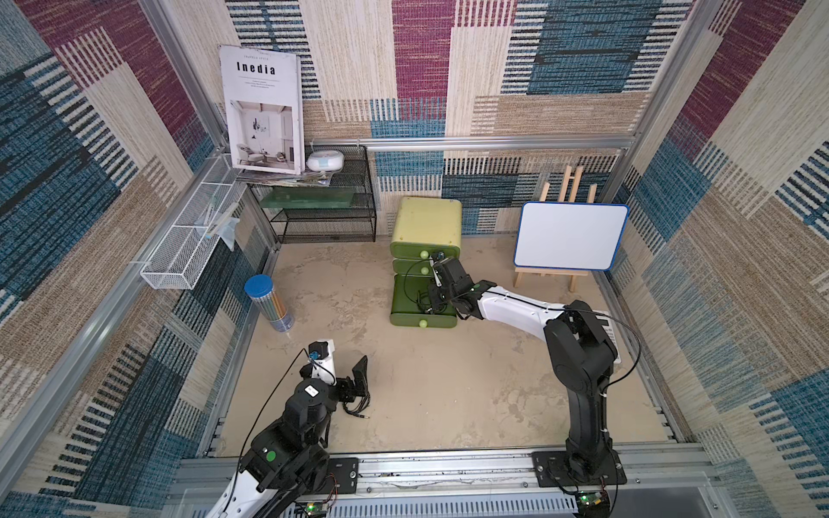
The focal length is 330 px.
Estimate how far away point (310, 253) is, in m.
1.199
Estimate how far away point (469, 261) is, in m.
1.167
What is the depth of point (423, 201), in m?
1.016
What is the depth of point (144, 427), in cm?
67.8
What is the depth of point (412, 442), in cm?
80.2
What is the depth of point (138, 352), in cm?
66.5
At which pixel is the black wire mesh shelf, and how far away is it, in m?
(330, 205), 0.958 m
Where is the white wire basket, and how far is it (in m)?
(178, 263), 0.713 m
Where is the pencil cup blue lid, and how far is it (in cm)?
(260, 288), 84.9 cm
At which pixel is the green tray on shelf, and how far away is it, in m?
(319, 197), 1.004 m
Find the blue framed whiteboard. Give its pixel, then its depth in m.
(543, 233), 0.980 m
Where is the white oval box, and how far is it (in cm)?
(326, 159), 87.7 cm
